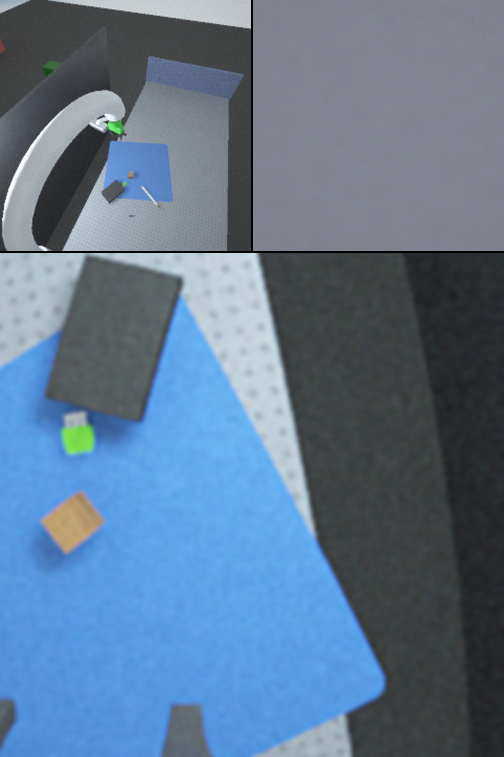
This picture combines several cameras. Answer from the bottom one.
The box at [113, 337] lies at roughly 372 millimeters from the camera.
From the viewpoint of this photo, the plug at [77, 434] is 399 millimeters away.
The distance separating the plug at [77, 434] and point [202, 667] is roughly 187 millimeters.
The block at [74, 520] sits 387 millimeters from the camera.
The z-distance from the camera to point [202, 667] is 435 millimeters.
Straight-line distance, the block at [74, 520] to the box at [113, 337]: 119 millimeters.
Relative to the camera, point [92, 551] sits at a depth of 419 millimeters.
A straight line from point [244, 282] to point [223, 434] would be 104 millimeters long.
